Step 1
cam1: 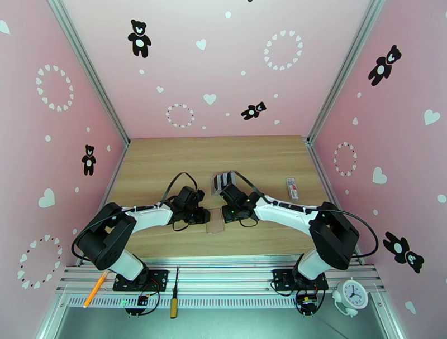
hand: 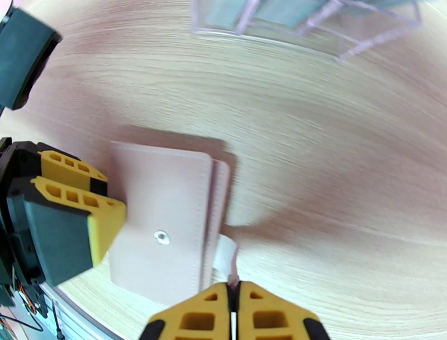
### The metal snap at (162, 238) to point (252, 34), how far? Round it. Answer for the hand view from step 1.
approx. 5 inches

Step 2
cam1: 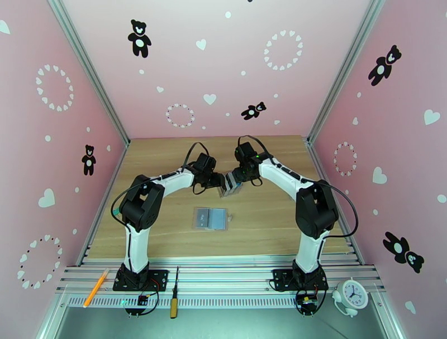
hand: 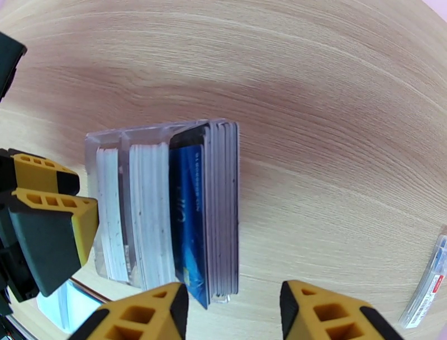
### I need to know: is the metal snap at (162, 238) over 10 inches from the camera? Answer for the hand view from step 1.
nope

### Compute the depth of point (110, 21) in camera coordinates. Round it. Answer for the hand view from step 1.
approx. 6 inches

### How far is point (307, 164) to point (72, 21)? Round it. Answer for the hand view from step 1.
approx. 10 inches

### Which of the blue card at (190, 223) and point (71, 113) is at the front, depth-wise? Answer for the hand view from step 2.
the blue card at (190, 223)

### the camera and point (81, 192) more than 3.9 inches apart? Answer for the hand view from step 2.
yep

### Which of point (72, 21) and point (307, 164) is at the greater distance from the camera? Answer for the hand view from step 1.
point (72, 21)

